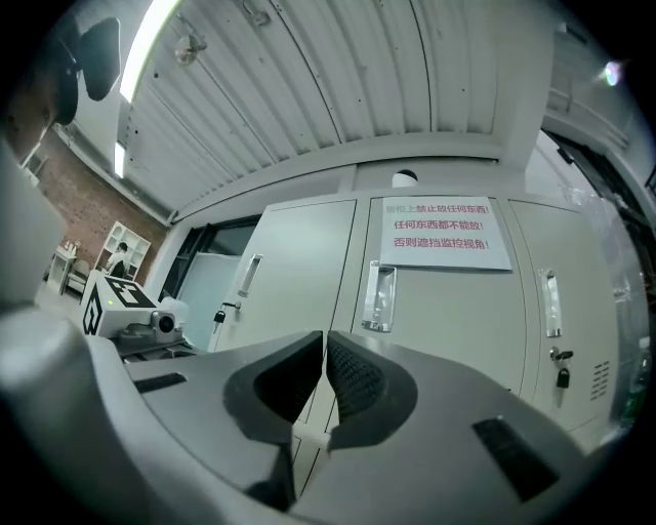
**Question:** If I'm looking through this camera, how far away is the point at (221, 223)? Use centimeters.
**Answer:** 235.2

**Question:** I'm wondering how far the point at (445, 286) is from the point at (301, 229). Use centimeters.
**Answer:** 29.7

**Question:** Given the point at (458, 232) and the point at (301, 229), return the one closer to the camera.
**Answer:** point at (458, 232)

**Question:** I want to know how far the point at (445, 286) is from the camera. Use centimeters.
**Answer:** 18.6

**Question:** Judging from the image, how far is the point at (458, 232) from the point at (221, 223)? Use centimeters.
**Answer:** 298.3

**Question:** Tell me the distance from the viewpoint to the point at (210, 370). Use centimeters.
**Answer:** 4.5

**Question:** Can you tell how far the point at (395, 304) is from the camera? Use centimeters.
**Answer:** 20.5

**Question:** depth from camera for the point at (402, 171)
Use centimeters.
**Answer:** 34.3

